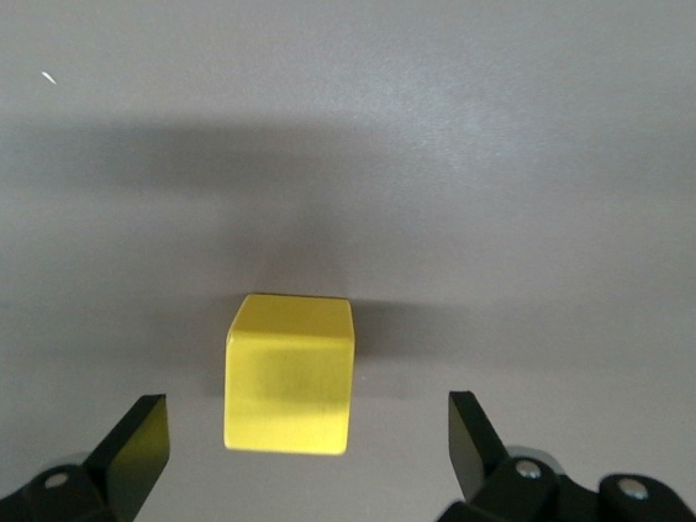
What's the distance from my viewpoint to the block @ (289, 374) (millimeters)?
184 millimeters

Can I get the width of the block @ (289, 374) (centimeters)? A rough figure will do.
5 centimeters

